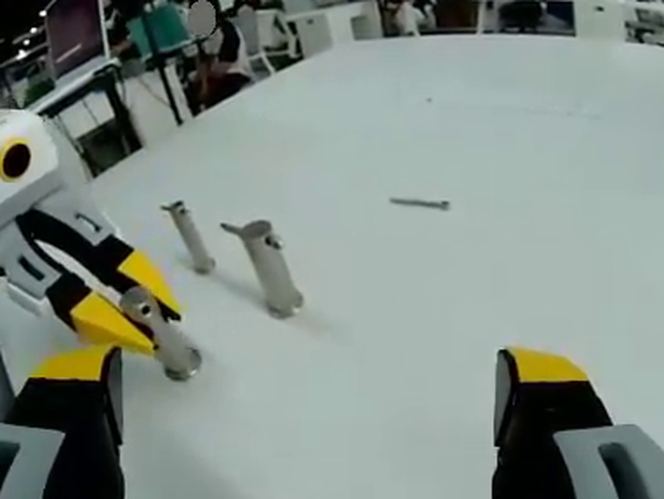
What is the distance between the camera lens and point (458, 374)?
0.591 feet

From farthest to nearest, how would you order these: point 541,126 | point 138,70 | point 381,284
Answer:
point 138,70
point 541,126
point 381,284

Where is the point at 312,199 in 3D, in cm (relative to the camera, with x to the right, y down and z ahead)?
(-1.9, -4.8, 34.6)

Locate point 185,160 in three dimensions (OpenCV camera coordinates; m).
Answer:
(-0.217, -0.128, 0.503)

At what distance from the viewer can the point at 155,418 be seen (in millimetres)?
186

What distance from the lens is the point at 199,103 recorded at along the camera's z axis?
2241mm

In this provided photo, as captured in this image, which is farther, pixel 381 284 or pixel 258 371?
pixel 381 284

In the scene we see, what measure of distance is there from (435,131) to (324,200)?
0.573 feet

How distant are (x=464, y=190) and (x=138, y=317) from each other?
10.59 inches

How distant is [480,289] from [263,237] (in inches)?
5.41

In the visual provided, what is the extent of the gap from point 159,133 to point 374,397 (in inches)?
88.55

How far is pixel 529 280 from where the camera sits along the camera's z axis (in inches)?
8.43

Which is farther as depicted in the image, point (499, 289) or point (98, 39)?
point (98, 39)

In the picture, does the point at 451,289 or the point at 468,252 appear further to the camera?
the point at 468,252

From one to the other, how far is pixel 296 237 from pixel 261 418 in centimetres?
16.0

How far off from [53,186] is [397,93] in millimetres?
507

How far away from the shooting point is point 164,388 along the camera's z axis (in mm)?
204

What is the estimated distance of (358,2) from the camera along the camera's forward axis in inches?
128.72

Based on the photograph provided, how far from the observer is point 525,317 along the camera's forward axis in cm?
19.5

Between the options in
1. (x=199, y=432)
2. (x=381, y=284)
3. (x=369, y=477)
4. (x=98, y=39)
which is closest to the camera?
(x=369, y=477)

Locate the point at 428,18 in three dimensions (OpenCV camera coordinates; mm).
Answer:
(1323, -2867, 3913)

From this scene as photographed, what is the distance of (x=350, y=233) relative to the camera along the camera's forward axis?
294 millimetres

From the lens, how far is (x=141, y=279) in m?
0.19
